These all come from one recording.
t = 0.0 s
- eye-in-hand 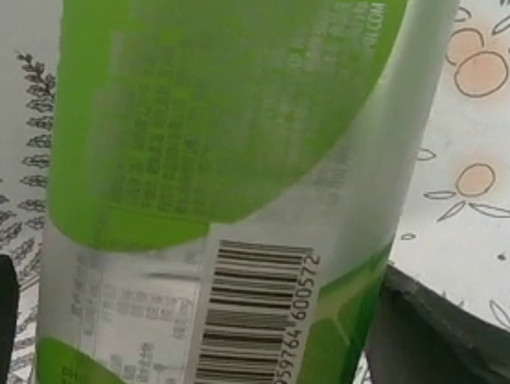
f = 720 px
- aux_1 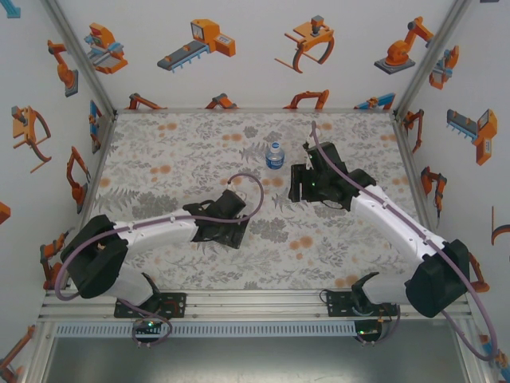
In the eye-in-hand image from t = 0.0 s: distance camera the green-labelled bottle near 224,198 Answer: 96 millimeters
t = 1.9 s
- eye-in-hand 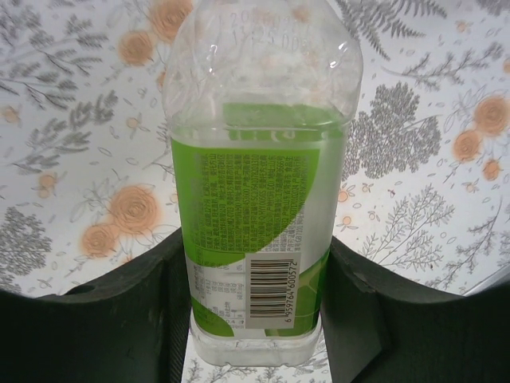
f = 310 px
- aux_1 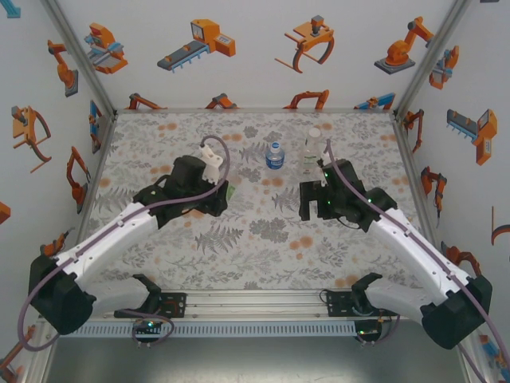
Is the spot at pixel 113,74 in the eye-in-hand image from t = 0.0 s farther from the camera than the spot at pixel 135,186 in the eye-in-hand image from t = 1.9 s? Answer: No
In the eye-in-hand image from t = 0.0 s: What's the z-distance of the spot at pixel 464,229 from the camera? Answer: 171 millimeters
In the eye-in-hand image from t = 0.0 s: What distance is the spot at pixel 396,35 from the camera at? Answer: 93 millimeters
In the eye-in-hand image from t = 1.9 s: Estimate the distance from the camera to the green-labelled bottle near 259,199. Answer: 87 millimeters
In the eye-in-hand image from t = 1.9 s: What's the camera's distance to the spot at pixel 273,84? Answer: 84 millimeters
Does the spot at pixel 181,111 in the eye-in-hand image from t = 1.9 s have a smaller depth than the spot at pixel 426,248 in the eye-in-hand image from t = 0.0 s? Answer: Yes
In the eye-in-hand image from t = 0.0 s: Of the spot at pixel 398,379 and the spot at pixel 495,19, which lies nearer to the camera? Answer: The spot at pixel 398,379
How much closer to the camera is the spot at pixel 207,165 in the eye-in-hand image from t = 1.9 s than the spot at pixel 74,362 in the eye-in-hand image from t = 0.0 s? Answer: 23 millimeters
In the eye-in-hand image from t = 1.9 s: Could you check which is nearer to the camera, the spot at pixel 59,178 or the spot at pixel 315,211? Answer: The spot at pixel 315,211
